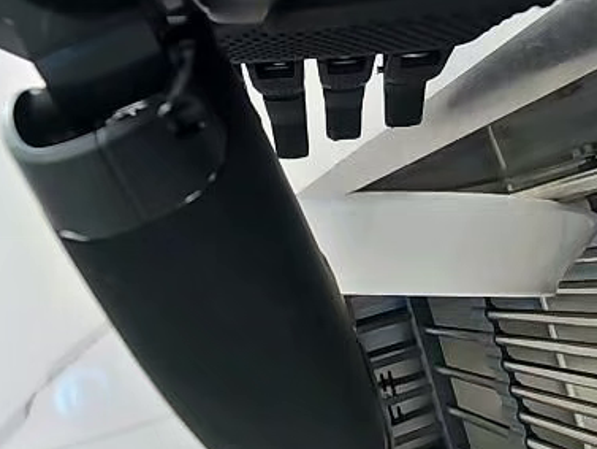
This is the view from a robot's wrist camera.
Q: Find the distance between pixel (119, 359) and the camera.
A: 48.8 cm
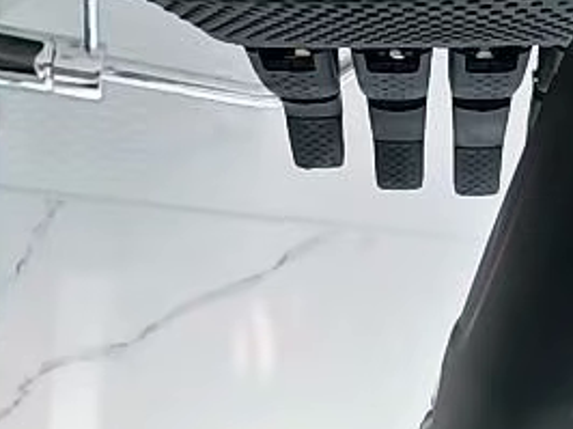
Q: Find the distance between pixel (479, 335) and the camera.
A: 7.8 cm
